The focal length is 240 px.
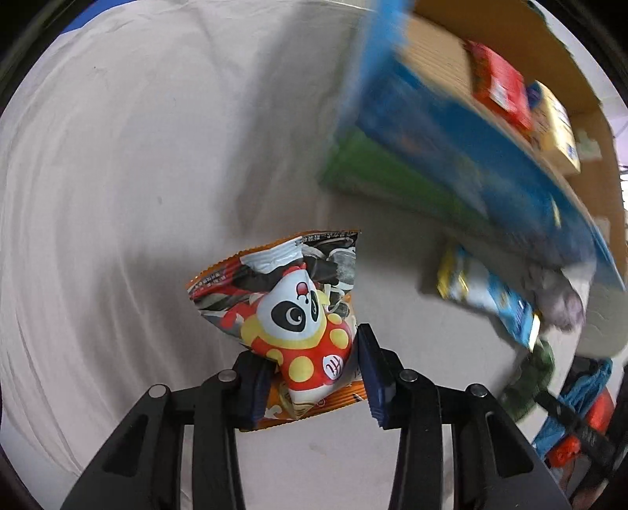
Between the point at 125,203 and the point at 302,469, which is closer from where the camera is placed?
the point at 125,203

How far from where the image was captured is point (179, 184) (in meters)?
0.109

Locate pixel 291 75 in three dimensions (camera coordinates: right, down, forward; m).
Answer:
(-0.015, -0.119, 0.116)

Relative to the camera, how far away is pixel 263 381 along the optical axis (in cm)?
7.7

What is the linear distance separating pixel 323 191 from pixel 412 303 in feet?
0.274

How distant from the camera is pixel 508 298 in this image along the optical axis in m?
0.147

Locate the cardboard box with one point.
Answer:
(463, 117)

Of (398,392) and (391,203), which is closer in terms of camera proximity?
(398,392)

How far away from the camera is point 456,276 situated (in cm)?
13.8

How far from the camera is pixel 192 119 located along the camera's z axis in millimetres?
107

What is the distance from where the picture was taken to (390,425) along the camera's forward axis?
61 millimetres

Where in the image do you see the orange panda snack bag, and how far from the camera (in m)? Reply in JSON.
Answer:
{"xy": [292, 314], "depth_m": 0.085}

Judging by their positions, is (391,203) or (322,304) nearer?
(322,304)

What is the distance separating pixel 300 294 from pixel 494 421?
0.082 meters

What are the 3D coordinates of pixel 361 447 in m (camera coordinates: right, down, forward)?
(0.033, 0.132, 0.137)

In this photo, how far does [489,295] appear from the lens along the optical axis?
0.467 ft

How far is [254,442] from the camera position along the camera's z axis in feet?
0.404

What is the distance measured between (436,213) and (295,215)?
0.265 ft

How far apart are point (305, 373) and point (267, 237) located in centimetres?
6.9
